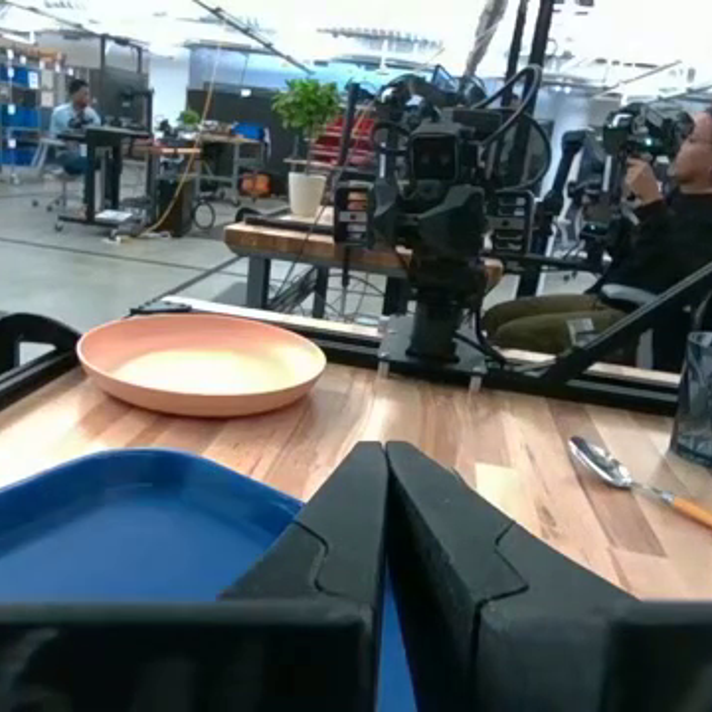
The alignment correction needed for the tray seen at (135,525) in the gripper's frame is 5.5 inches to the left and 7.5 inches down.
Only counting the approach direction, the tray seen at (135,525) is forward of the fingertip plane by 10.3 inches.
